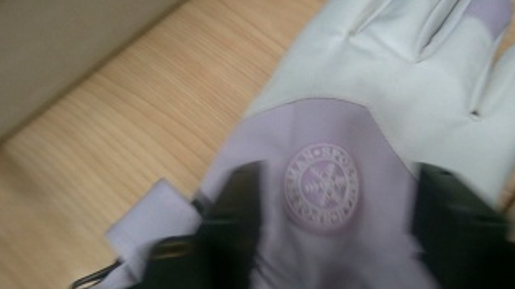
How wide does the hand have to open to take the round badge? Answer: about 2 centimeters
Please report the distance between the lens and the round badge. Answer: about 9 centimeters
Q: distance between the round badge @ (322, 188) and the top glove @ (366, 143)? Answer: about 2 centimeters
